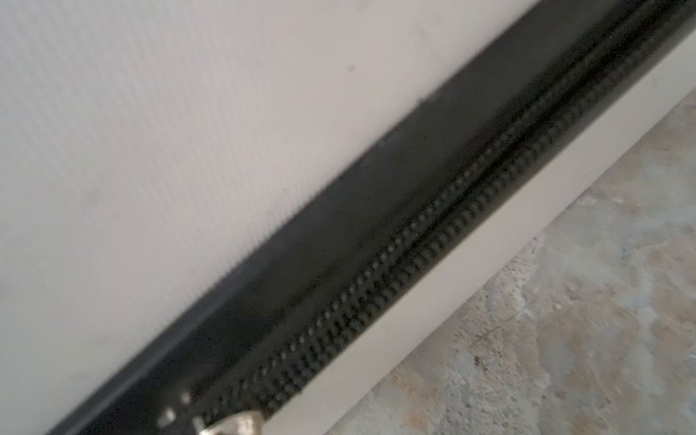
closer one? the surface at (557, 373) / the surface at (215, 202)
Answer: surface at (215, 202)
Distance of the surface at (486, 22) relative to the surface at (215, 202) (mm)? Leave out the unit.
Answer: 43
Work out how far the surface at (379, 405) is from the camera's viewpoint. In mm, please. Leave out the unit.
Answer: 180
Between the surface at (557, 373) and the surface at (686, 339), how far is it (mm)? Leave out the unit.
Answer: 40
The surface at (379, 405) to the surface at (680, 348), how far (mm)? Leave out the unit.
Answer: 97
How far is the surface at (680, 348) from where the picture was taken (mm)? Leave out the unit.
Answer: 173
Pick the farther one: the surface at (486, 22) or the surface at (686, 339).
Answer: surface at (686, 339)
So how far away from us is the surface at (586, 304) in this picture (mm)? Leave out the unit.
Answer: 183
